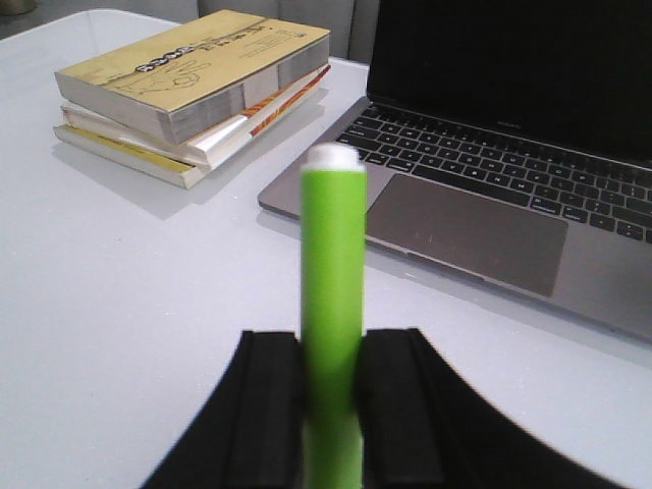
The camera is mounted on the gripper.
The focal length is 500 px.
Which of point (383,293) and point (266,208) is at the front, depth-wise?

point (383,293)

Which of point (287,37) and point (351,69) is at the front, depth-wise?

point (287,37)

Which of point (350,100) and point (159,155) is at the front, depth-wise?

point (159,155)

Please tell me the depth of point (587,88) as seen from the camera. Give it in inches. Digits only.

17.2

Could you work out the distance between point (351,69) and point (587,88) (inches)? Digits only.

10.5

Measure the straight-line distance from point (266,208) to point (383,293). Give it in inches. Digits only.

4.7

